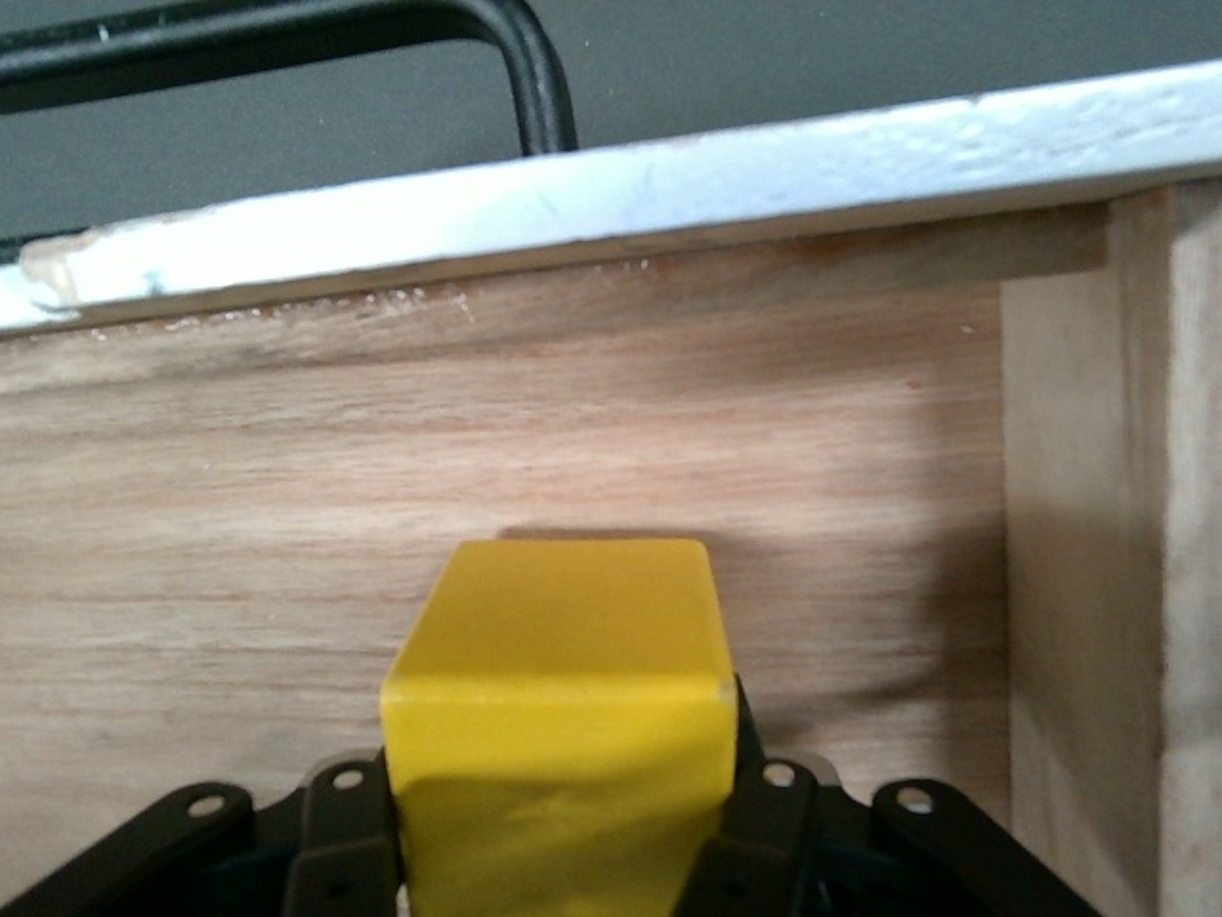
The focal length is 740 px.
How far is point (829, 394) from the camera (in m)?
0.142
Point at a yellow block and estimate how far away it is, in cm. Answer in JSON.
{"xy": [562, 707], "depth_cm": 9.7}
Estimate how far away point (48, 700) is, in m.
0.168
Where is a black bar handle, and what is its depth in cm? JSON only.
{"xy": [214, 39], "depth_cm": 10.5}
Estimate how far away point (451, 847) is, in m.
0.104
